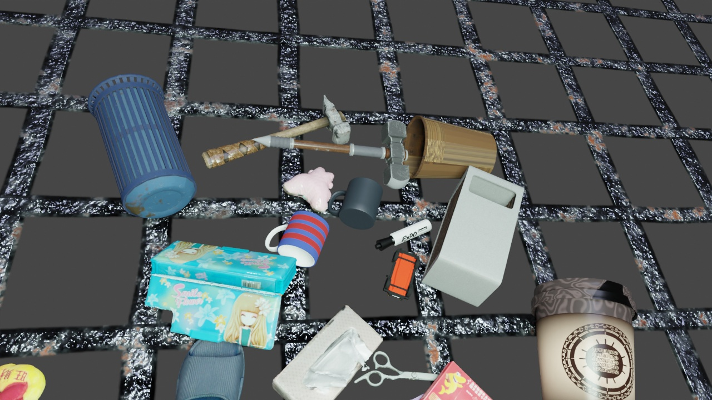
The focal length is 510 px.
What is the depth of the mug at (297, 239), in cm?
94.4
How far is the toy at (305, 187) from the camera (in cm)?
101.8
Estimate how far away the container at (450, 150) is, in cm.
108.5
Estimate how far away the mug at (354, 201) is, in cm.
100.9
